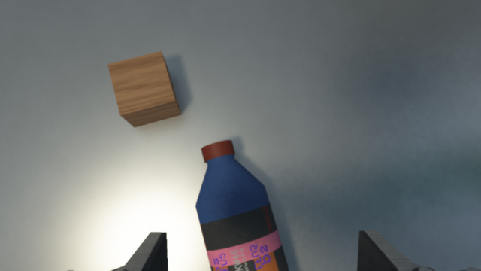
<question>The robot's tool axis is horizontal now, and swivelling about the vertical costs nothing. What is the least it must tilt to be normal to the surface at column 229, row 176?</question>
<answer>57 deg</answer>
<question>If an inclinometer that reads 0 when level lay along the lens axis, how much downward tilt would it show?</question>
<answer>78 deg</answer>
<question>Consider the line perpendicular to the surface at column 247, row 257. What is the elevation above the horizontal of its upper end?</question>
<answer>89 deg</answer>
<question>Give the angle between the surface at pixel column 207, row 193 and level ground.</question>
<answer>51 deg</answer>
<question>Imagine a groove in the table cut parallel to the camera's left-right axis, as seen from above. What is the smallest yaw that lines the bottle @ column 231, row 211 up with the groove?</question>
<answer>74 deg</answer>
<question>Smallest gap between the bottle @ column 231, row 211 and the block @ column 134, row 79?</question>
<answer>4.7 cm</answer>
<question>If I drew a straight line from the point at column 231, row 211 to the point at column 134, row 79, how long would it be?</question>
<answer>14.6 cm</answer>
